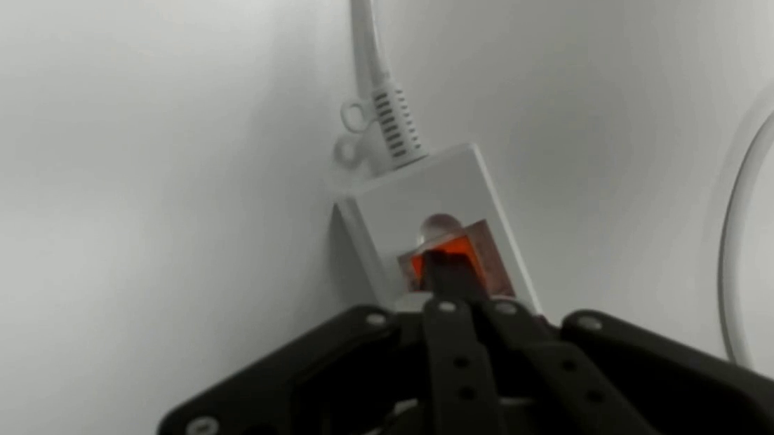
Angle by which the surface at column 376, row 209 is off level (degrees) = 6
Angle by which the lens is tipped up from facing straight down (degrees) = 11
